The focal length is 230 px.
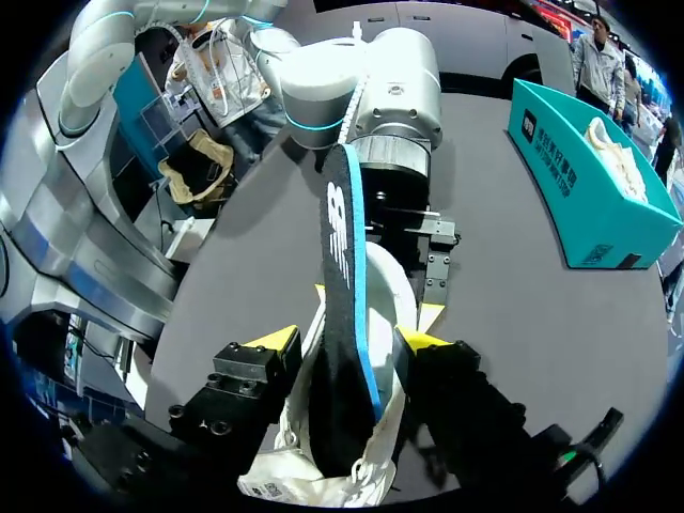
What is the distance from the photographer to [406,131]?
0.617ft

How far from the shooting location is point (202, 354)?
0.251 metres

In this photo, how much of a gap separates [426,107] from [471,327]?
0.748 ft

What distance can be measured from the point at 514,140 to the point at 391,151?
43.6 centimetres

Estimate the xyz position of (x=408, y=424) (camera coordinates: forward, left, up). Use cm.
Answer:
(15.1, -5.6, -16.1)

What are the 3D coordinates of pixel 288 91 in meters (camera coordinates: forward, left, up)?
(0.225, 0.072, 0.190)

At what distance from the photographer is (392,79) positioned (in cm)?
18.5

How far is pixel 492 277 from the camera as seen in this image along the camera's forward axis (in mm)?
227

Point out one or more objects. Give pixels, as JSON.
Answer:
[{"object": "insole", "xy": [344, 267]}]

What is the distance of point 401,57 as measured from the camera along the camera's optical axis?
18.7 cm

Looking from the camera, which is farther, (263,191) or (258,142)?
(258,142)

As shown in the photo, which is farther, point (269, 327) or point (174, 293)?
point (174, 293)

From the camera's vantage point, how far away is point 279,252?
1.060ft

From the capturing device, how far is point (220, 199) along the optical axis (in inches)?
65.03

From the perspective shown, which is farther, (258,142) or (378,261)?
(258,142)

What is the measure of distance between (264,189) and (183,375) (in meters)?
0.377

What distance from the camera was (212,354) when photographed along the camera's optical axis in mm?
249

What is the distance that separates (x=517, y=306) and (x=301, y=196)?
368 mm
